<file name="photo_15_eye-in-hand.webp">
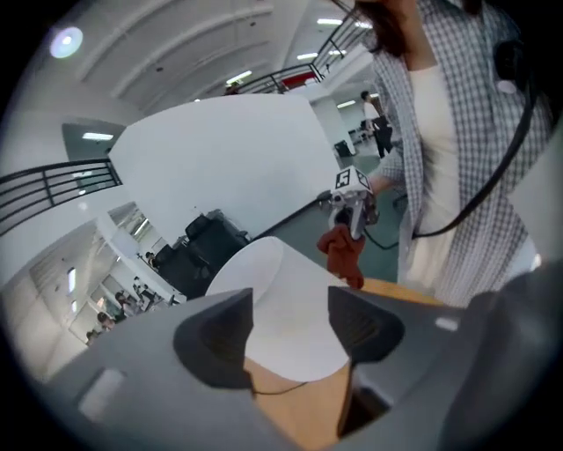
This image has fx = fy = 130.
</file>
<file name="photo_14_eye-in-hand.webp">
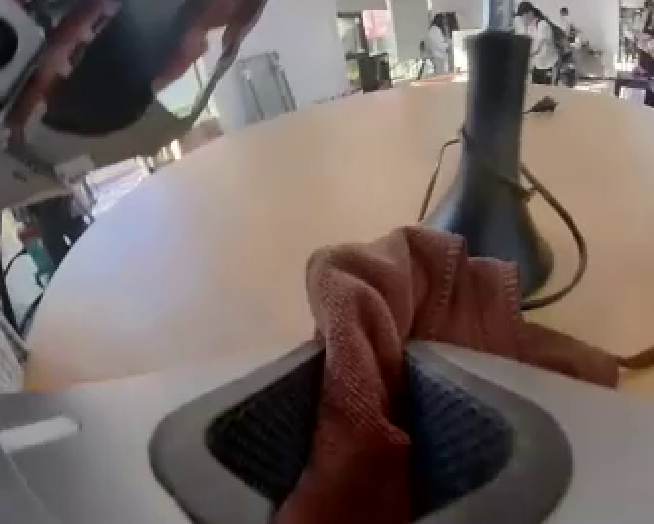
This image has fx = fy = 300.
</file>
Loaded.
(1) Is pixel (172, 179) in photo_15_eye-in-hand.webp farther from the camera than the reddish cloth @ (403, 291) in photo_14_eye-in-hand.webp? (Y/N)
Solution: Y.
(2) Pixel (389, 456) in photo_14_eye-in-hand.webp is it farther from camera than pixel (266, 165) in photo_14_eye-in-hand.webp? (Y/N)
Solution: N.
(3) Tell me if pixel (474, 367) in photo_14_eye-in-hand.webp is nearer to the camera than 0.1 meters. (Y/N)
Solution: Y.
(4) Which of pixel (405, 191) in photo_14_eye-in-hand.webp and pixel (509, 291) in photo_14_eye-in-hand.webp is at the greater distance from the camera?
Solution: pixel (405, 191) in photo_14_eye-in-hand.webp
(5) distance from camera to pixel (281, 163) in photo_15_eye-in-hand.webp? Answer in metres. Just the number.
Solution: 2.11
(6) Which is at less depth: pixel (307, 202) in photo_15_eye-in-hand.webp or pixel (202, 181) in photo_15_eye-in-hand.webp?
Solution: pixel (202, 181) in photo_15_eye-in-hand.webp
